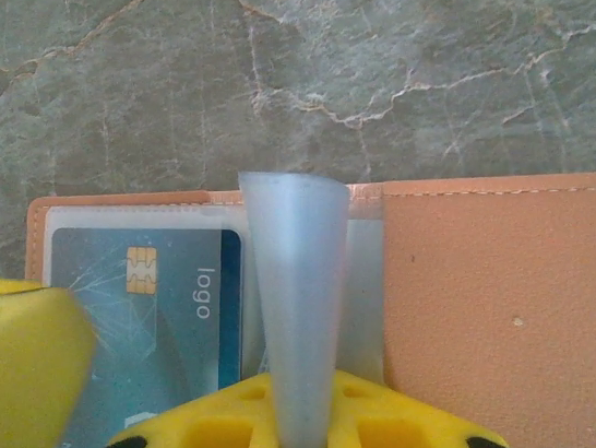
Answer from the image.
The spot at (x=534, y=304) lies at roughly 0.08 metres from the camera.
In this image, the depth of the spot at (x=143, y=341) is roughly 0.10 metres.
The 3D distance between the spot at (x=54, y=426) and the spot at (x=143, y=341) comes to 0.03 metres.
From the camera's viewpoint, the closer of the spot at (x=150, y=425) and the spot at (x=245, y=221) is the spot at (x=150, y=425).
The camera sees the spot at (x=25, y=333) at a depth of 0.07 metres.
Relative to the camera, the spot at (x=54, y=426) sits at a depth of 0.07 metres.
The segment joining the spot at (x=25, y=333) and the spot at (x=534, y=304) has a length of 0.09 metres.
